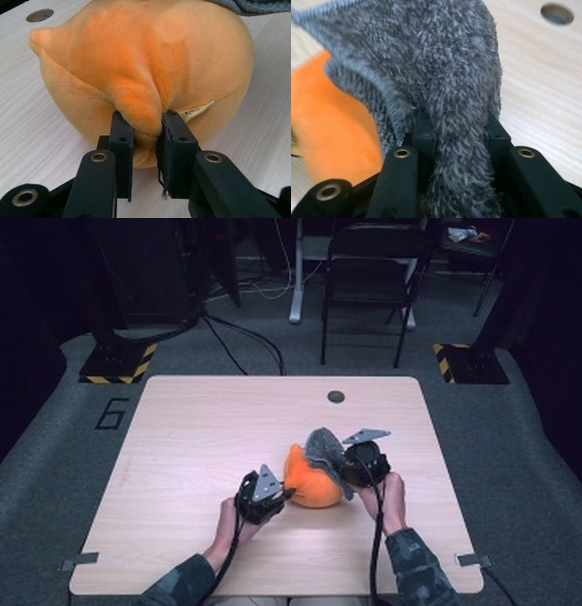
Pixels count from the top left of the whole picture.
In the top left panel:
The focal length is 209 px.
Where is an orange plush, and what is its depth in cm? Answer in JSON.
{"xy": [149, 61], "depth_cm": 10.8}
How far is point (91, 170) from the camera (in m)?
0.063
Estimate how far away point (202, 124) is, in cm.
11.2
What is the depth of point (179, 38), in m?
0.108
